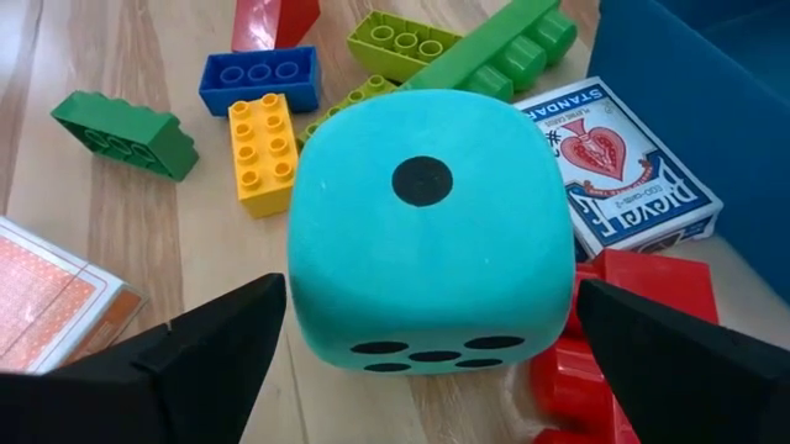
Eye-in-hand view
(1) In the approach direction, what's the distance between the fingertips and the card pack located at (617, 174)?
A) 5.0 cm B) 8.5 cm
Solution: B
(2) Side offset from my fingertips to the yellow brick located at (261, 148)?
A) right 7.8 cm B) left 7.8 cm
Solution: B
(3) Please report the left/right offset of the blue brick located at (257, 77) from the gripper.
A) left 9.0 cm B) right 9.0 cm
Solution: A
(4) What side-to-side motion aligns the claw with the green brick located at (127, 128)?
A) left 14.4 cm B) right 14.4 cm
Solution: A
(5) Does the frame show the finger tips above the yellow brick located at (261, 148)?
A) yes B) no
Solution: B
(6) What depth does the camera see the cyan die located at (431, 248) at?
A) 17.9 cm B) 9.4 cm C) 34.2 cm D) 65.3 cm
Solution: B
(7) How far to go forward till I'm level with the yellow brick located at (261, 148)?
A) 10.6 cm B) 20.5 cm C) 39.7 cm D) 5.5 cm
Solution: A
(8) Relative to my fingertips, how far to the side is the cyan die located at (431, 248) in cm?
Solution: Left 0.2 cm.
